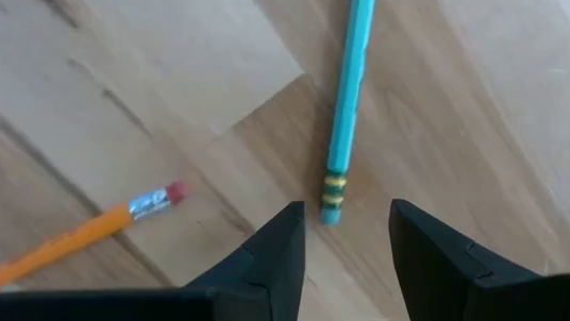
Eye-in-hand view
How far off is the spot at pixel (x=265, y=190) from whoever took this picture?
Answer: 0.130 meters
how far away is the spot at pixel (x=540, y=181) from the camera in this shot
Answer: 0.130 meters
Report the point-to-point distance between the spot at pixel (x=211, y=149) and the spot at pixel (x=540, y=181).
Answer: 0.130 meters
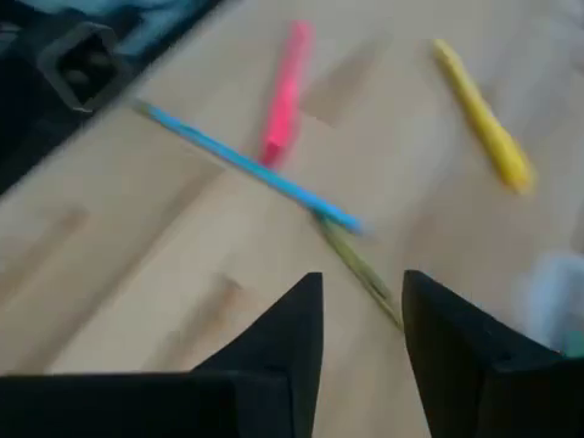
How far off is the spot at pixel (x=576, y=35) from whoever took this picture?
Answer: 0.333 meters
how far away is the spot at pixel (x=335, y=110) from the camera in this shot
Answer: 0.284 meters
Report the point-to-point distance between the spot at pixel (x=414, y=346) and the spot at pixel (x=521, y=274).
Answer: 0.183 meters
